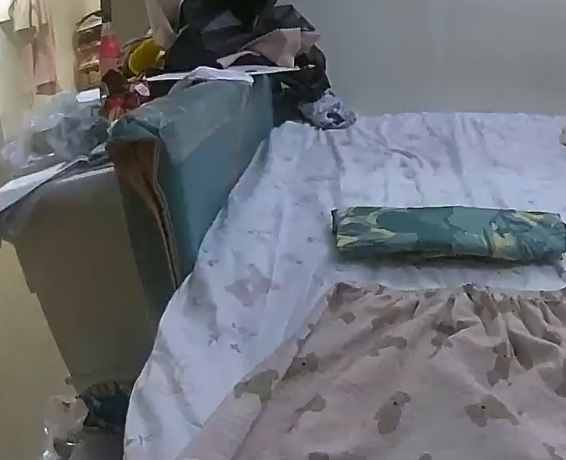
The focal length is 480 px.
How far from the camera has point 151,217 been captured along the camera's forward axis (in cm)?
55.9

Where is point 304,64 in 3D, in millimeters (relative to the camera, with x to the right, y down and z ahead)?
(40, -487, 1371)

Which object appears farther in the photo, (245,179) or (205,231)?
(245,179)

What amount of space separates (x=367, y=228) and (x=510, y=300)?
20.6cm

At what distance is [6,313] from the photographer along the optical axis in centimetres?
163.5

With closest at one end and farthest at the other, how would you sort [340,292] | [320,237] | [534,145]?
[340,292] → [320,237] → [534,145]

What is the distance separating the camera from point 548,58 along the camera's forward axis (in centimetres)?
151.8

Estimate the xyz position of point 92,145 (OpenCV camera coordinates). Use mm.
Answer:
(-354, -165, 832)

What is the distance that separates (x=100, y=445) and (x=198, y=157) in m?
0.56

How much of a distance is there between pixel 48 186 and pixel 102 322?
274mm

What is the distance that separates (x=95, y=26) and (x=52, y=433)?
317.0 centimetres

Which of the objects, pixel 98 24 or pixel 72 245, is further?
pixel 98 24

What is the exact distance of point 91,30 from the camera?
126.66 inches

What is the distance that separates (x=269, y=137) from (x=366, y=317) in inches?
32.68

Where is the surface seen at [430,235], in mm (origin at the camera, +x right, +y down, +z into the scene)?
(181, 5, 578)

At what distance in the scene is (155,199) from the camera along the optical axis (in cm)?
54.5

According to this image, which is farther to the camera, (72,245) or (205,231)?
(72,245)

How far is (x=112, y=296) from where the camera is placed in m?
0.83

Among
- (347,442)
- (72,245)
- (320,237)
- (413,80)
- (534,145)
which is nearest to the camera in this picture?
(347,442)

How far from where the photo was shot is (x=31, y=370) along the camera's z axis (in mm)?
1282

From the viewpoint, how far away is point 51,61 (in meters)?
2.68

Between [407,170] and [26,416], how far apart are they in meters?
1.13

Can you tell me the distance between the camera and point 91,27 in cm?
320.0
